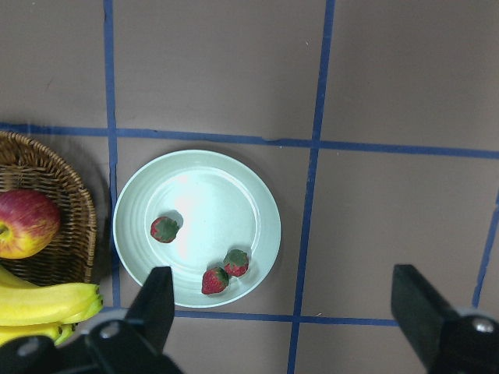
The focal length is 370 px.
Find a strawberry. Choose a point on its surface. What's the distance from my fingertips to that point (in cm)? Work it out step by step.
Where the fingertips would meet: at (281, 274), depth: about 15.9 cm
Strawberry: at (215, 278), depth: about 43.9 cm
Ahead = object depth - fingertip depth = 43.9 - 15.9 = 28.0 cm
Right of the fingertips: about -6.0 cm
Down from the fingertips: about 7.3 cm
Straight-line distance = sqrt(ahead^2 + right^2 + down^2) = sqrt(28.0^2 + (-6.0)^2 + 7.3^2) = 29.6 cm
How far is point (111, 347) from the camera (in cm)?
9.2
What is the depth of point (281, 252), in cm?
46.5
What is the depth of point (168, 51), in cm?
40.4
